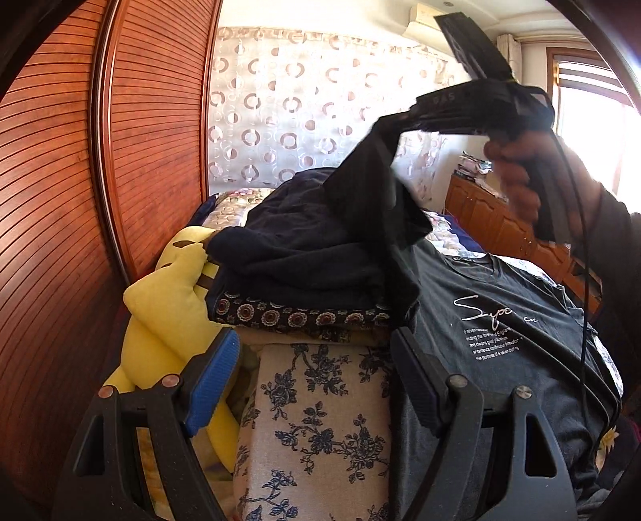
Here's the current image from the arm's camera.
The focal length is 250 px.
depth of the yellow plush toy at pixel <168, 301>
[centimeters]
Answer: 30.2 centimeters.
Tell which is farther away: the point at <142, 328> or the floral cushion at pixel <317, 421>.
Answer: The point at <142, 328>.
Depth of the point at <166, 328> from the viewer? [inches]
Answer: 11.1 inches.
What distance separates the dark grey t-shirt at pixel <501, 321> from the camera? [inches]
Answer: 11.0 inches.
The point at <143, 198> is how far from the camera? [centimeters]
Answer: 58.4 centimeters.
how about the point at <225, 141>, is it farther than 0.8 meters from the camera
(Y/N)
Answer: Y.
